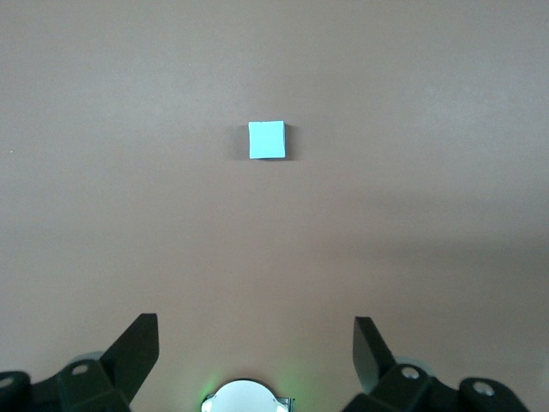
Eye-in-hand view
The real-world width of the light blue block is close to 5.8 centimetres.
